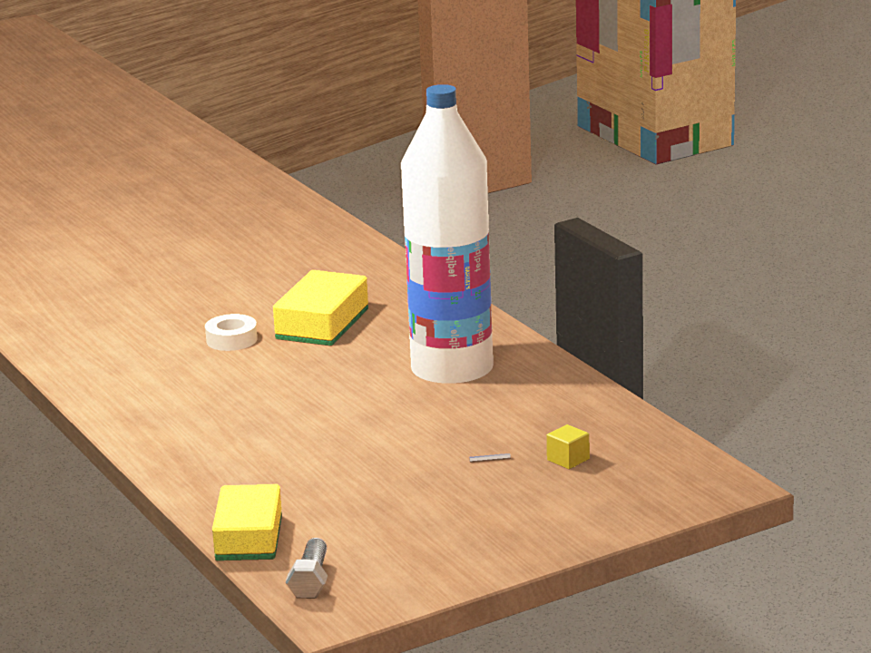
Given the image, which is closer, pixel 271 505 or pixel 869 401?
pixel 271 505

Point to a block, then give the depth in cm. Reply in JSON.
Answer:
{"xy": [568, 446], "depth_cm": 226.4}

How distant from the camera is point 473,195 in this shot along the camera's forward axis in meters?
2.390

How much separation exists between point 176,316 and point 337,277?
0.625 feet

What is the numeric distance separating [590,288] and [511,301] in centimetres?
97.6

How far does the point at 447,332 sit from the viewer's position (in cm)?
244.1

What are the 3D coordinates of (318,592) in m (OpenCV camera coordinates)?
(-0.104, 0.236, 2.065)

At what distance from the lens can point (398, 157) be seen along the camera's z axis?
563.1 cm

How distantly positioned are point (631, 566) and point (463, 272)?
420 millimetres

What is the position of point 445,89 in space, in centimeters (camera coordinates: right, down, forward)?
(1.1, -24.2, 237.7)

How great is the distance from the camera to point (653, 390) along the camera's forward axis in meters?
4.397

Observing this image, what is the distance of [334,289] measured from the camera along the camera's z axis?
2603 mm

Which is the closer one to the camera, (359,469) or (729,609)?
(359,469)

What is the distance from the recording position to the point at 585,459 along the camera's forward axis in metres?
2.288

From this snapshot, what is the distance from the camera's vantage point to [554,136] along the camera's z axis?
572.5 cm

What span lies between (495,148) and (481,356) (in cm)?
291.4

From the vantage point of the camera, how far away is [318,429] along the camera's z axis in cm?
237.7

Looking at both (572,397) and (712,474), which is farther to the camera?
(572,397)
